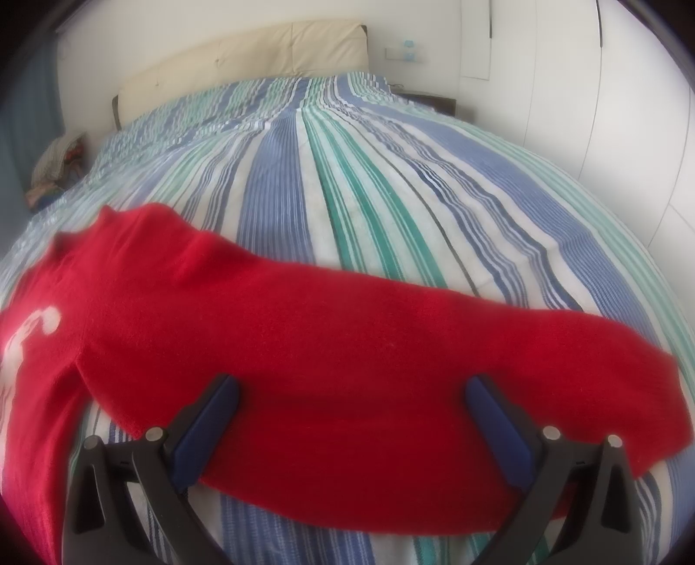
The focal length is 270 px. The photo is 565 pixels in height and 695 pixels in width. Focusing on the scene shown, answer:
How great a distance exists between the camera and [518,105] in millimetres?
832

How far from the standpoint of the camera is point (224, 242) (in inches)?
5.96

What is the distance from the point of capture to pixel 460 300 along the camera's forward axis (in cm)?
11.1

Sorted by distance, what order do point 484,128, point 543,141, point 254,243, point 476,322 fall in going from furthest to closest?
point 484,128, point 543,141, point 254,243, point 476,322

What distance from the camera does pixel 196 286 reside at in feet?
0.43

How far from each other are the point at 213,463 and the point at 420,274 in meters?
0.12

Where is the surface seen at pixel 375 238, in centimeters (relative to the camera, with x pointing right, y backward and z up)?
(1.4, -14.9, 3.4)

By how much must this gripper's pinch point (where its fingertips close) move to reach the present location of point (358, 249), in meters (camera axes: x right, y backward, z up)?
(0.004, -0.015, 0.063)

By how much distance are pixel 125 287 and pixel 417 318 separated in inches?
6.96

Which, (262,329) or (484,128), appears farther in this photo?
(484,128)

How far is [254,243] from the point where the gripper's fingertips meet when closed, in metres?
0.10

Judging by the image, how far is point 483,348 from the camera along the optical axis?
0.10 metres

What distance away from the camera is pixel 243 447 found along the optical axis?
0.08 meters

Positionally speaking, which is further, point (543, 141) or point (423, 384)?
point (543, 141)

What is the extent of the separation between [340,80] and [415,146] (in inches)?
44.64

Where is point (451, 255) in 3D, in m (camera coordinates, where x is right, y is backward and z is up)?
(0.055, -0.135, 0.023)

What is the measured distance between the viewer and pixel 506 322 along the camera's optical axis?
0.340 ft

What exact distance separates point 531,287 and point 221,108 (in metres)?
1.35

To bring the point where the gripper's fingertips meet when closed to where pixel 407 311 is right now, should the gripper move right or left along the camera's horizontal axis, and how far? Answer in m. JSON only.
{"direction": "right", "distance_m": 0.023}

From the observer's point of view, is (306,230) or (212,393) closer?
(212,393)

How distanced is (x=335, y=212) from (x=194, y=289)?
3.93 inches

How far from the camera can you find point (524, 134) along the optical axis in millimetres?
878

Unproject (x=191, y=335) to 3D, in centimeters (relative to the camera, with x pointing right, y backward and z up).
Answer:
(-7.5, -11.0, -1.7)

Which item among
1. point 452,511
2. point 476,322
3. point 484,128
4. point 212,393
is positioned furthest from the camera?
point 484,128

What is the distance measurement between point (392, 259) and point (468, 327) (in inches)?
2.13

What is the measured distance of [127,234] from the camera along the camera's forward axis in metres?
0.16

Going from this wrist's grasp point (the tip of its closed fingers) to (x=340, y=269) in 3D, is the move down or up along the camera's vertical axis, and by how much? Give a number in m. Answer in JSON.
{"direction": "up", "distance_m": 0.051}
